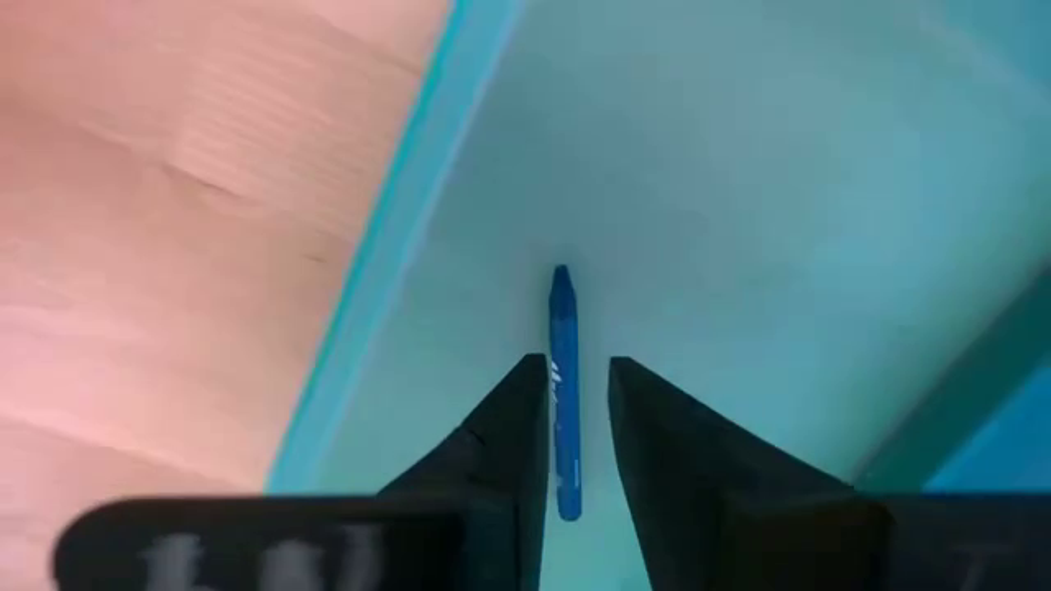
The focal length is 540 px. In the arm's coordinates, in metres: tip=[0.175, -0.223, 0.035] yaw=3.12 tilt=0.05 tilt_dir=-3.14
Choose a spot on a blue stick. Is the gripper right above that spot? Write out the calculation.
Blue stick: at (564, 297)
Where the gripper would land: (554, 297)
Offset right in the image: about 0.003 m
Offset up in the image: about 0.000 m
Image right, in the arm's axes = (cos(yaw), sin(yaw)) = (cos(3.12), sin(3.12)) = (-1.000, 0.022)
Image up, in the arm's axes = (-sin(yaw), cos(yaw)) = (-0.022, -1.000)
Move = offset right * image right + offset up * image up = 0.003 * (-1.000, 0.022) + 0.000 * (-0.022, -1.000) = (-0.003, 0.000) m
New position = tip + move = (0.175, -0.223) + (-0.003, 0.000) = (0.172, -0.223) m
Distance to move = sqrt((-0.003)^2 + 0.000^2) = 0.003 m
Lined up (within 0.02 m)? 0.003 < 0.02, so yes
